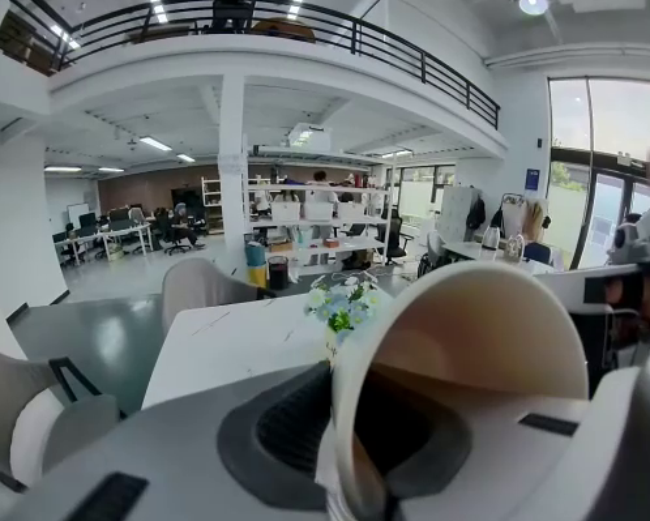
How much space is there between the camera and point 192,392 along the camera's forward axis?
0.297 metres

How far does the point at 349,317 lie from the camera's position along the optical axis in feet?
1.061

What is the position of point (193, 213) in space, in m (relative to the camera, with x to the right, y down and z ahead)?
(-4.225, -1.520, 5.647)

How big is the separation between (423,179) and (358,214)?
14.274 feet

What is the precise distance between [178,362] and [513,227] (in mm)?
5063

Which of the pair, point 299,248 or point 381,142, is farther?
point 381,142

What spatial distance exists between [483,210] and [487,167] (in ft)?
3.688

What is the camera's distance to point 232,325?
499 millimetres

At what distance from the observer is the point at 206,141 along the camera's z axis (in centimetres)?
425.0

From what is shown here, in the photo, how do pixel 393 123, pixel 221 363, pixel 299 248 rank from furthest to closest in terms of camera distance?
pixel 393 123, pixel 299 248, pixel 221 363

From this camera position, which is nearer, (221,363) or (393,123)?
(221,363)

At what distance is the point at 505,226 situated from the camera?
3216 mm

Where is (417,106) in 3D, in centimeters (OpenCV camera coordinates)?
(127.5, -220.3, 221.0)

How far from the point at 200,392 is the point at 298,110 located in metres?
4.012

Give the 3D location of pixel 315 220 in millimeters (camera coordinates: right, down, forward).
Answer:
(-125, -509, 2437)

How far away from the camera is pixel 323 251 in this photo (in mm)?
2560

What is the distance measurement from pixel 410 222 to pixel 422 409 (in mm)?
6844

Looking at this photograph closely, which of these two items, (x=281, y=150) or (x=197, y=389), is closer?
(x=197, y=389)

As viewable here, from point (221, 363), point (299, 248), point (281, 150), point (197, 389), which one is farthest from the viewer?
point (299, 248)

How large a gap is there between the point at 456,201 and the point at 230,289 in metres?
5.250

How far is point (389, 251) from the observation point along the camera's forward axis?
11.002 ft

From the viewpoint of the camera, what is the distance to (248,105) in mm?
2691

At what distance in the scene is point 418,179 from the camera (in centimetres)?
565.8
